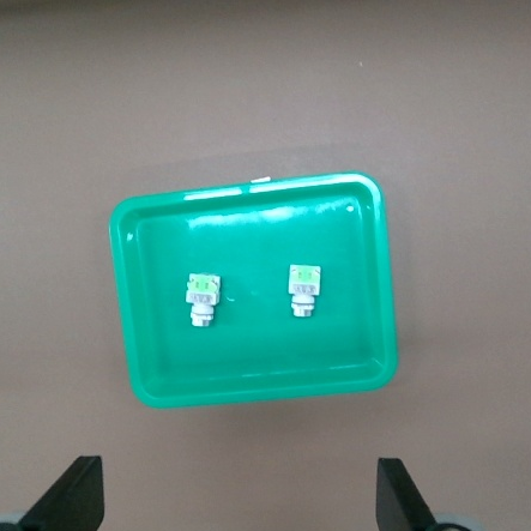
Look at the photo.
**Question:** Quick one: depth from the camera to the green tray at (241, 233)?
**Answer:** 58.5 centimetres

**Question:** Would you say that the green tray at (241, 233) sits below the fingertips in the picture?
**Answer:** no

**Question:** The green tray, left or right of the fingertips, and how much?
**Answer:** left by 2.8 centimetres

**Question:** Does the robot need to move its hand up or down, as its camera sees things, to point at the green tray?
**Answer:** up

